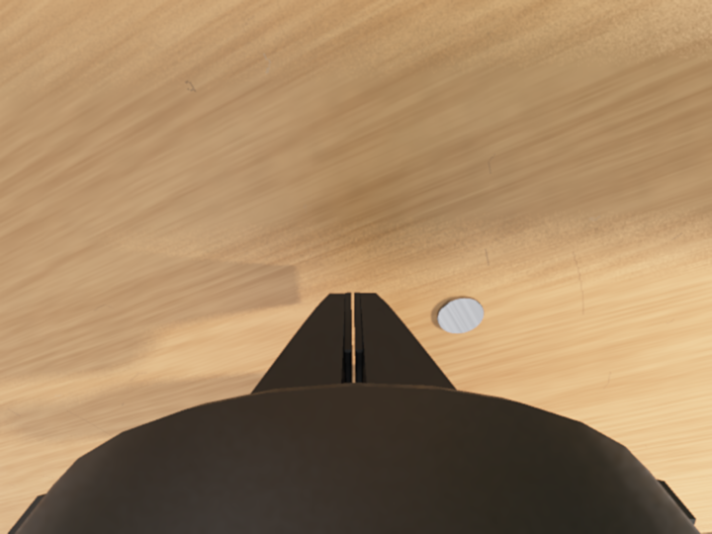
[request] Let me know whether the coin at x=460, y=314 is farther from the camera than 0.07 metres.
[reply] Yep
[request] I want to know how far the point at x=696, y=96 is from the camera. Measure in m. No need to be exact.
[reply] 0.08
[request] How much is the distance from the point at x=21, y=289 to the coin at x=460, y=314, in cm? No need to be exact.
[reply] 19
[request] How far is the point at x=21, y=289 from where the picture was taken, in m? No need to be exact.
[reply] 0.12
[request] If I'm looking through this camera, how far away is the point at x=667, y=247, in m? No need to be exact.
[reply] 0.11
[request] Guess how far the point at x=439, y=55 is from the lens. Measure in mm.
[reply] 78
